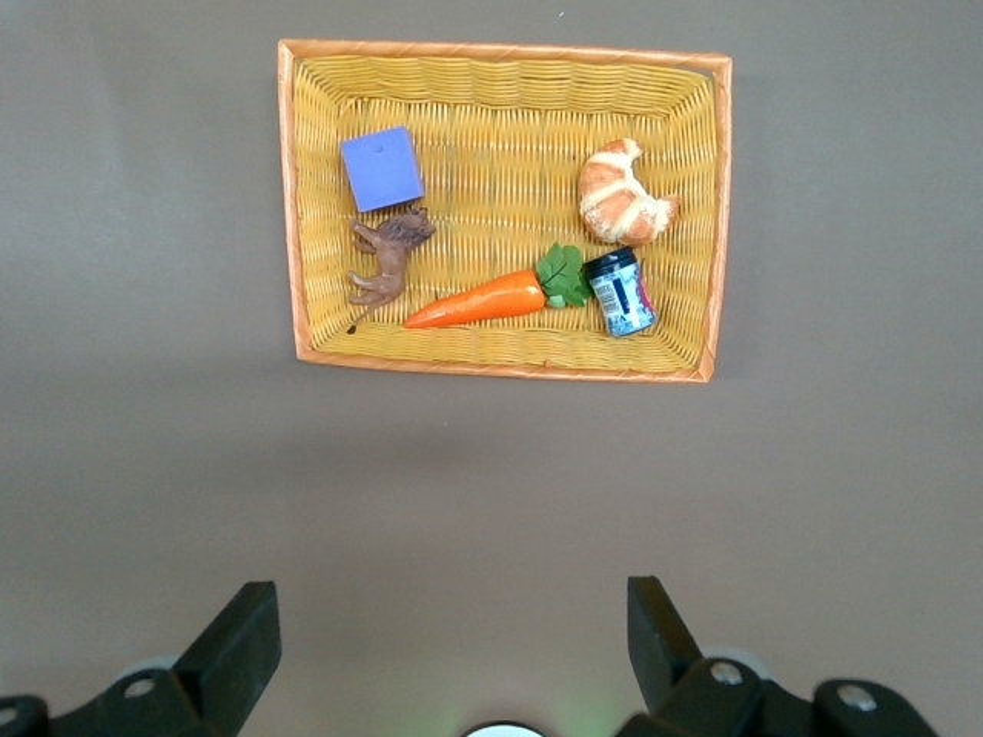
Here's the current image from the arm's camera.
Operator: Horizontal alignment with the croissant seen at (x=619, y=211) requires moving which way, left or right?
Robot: right
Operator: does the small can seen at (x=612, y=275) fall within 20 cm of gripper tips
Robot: no
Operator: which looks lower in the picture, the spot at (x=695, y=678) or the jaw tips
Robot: the spot at (x=695, y=678)
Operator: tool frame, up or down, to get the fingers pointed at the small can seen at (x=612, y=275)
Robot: up
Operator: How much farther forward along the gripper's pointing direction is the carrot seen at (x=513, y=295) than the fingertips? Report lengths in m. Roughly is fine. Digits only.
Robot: 0.42
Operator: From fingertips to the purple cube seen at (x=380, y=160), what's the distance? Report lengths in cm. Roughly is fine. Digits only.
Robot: 45
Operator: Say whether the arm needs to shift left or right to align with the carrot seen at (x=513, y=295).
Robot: right
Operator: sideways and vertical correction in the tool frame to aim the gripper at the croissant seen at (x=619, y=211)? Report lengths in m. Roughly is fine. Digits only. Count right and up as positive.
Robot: (0.13, 0.16)
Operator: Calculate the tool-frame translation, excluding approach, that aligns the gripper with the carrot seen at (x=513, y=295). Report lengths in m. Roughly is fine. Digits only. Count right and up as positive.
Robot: (0.03, 0.08)
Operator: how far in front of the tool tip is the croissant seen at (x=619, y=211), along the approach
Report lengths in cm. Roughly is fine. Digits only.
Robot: 40
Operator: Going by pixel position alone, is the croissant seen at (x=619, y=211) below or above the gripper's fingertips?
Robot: above
